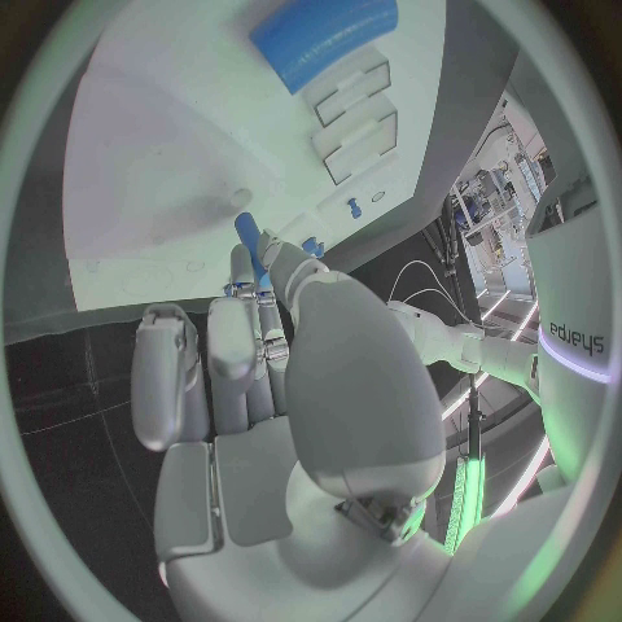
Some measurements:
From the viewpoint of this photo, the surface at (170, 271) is 0.165m away.
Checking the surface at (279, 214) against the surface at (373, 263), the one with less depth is the surface at (279, 214).
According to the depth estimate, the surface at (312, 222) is 0.223m from the camera.
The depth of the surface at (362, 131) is 0.100m.
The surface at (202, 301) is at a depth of 0.290m.
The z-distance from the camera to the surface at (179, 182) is 0.088m.
